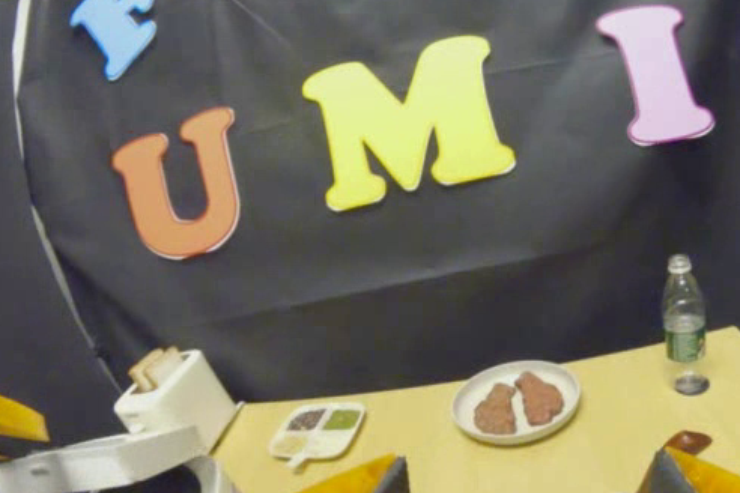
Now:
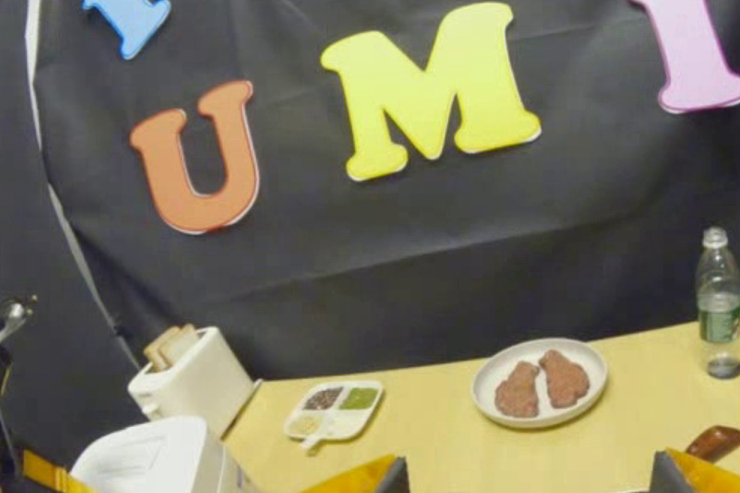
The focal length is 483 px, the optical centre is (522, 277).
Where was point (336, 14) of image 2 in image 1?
[318, 43]
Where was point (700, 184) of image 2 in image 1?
[666, 212]
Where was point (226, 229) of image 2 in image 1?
[207, 255]
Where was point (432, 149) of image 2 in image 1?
[410, 181]
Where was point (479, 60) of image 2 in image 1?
[456, 94]
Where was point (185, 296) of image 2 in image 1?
[166, 320]
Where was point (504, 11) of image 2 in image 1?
[482, 44]
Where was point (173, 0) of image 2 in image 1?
[159, 22]
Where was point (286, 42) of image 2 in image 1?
[269, 70]
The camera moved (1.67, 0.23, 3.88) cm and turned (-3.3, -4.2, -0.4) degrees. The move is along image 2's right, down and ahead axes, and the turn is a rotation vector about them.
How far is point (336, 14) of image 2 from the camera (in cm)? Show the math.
Match in image 1: (318, 43)
Lens distortion: too large to triangulate
Depth by eye ≈ 73.6 cm
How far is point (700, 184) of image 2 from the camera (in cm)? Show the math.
Match in image 1: (666, 212)
Lens distortion: too large to triangulate
Depth by eye ≈ 81.9 cm
